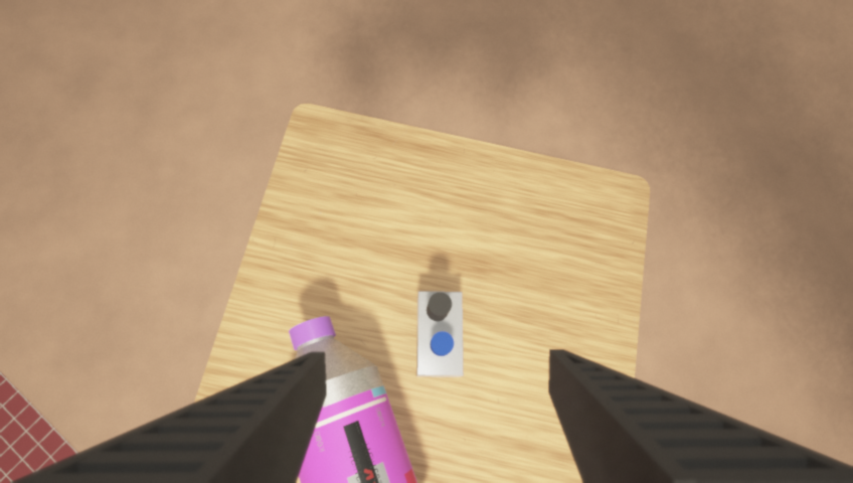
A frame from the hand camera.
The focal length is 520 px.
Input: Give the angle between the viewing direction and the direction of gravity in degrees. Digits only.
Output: 18
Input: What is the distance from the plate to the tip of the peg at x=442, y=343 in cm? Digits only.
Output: 1.1
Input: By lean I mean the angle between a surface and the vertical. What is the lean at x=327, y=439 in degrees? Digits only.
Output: 78
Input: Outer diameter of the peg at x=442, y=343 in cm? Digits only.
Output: 1.7
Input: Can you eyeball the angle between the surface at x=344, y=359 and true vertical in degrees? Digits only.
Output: 38
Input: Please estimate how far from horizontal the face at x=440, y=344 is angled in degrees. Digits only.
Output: 0
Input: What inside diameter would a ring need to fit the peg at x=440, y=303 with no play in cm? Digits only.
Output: 1.7
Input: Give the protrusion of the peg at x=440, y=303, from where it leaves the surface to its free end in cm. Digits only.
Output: 2.6
